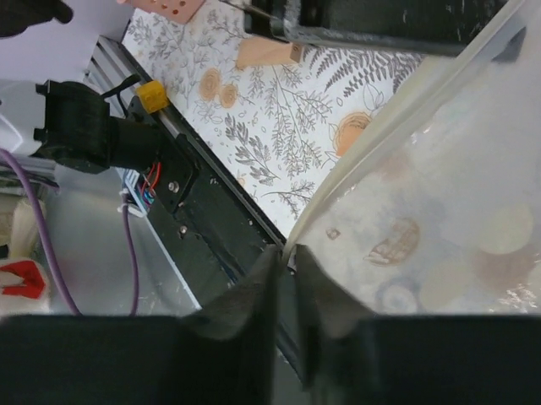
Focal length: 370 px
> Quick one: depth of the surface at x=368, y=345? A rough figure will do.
The surface at x=368, y=345 sits 37 mm from the camera.
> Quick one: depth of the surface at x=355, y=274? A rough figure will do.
The surface at x=355, y=274 sits 293 mm from the camera.
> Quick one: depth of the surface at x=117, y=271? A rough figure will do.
The surface at x=117, y=271 sits 551 mm from the camera.
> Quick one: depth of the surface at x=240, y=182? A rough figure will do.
The surface at x=240, y=182 sits 391 mm from the camera.
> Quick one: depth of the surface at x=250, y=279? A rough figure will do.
The surface at x=250, y=279 sits 107 mm from the camera.
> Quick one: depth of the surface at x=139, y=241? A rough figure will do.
The surface at x=139, y=241 sits 518 mm from the camera.
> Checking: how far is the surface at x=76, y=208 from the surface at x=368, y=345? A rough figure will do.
A straight line from the surface at x=76, y=208 to the surface at x=368, y=345 would be 726 mm long.
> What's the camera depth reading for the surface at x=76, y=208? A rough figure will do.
The distance from the camera to the surface at x=76, y=208 is 670 mm.
